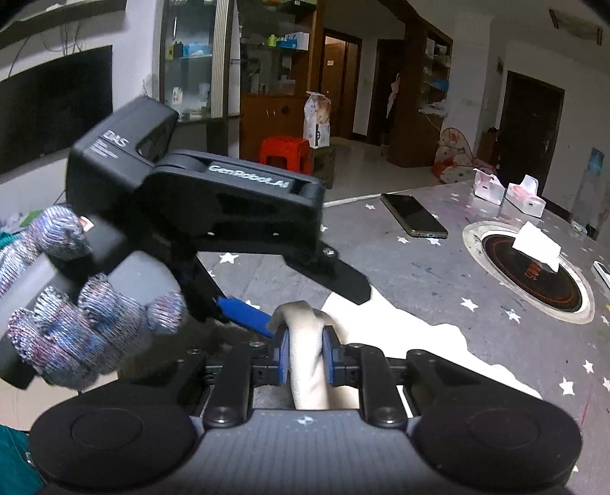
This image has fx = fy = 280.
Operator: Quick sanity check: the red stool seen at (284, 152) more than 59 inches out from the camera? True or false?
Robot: True
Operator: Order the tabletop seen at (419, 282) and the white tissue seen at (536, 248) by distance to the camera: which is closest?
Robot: tabletop
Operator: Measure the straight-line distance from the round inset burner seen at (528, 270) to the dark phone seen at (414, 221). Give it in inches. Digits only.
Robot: 9.3
